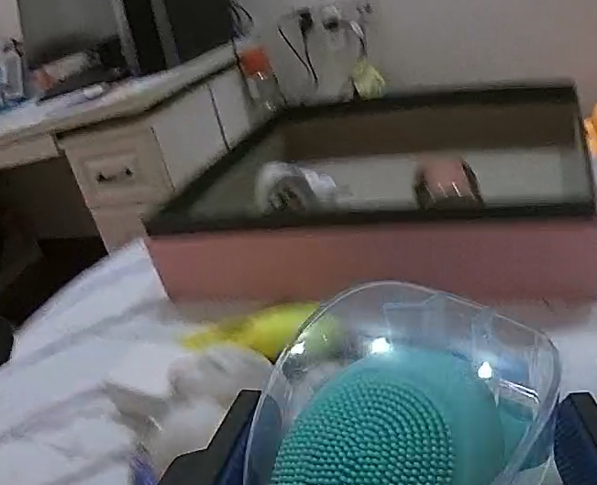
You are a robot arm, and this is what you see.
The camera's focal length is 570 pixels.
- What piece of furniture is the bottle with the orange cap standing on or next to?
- The white desk with drawers
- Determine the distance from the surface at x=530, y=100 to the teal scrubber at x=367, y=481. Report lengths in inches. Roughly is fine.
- 17 inches
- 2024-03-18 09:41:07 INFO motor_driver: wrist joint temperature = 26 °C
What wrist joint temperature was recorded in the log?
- The log recorded a wrist joint temperature of 26 °C.
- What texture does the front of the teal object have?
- Small raised bumps
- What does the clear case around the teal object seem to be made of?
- Clear plastic
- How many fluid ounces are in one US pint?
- There are 16 US fluid ounces in one US pint.
